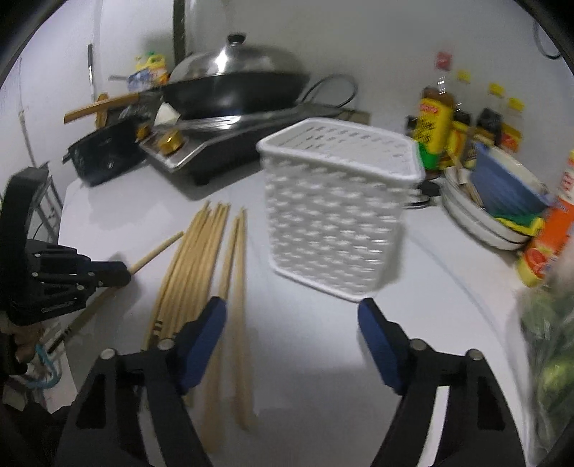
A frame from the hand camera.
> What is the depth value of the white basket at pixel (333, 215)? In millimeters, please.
134 mm.
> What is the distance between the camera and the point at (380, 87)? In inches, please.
16.3 in.
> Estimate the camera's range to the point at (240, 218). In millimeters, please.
260 mm.
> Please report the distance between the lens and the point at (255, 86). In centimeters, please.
28.5 cm.
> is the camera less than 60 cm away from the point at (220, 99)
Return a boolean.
True
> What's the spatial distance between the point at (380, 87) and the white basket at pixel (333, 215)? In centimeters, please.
49.9 cm.
